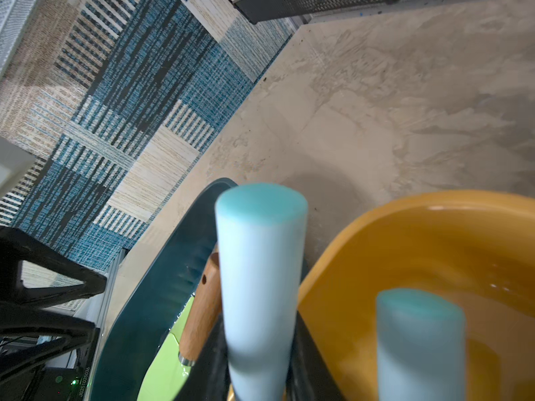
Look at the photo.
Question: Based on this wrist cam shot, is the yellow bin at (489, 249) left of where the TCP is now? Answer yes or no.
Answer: No.

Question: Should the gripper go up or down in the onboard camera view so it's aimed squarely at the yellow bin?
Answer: Up.

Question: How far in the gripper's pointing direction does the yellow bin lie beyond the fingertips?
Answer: 1.1 cm.

